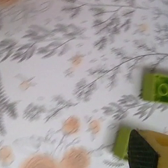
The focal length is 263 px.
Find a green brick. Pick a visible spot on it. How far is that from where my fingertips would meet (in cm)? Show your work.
Where the fingertips would meet: at (59, 142), depth ≈ 9.4 cm
Green brick: at (122, 142), depth ≈ 27.8 cm
Forward = object depth − fingertip depth = 27.8 − 9.4 = 18.4 cm
Right of the fingertips ≈ 7.1 cm
Down from the fingertips ≈ 6.7 cm
Distance = √(forward² + right² + down²) = √(18.4² + 7.1² + 6.7²) = 20.8 cm
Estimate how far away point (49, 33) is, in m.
0.283
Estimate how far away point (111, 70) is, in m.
0.300
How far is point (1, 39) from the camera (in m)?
0.266
